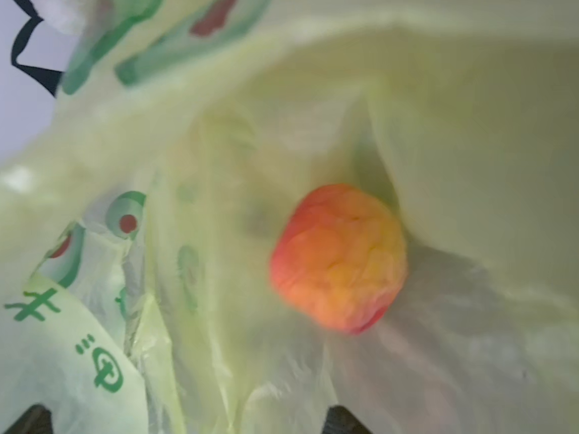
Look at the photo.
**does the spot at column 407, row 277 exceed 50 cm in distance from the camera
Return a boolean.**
False

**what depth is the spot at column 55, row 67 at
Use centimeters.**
Its depth is about 47.0 cm.

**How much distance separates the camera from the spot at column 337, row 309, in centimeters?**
Estimated at 20.3 cm.

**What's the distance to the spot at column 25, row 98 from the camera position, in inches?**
I'd say 17.7 in.

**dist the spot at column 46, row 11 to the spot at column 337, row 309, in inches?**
Somewhere around 14.0 in.

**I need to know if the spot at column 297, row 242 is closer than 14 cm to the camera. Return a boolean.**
False

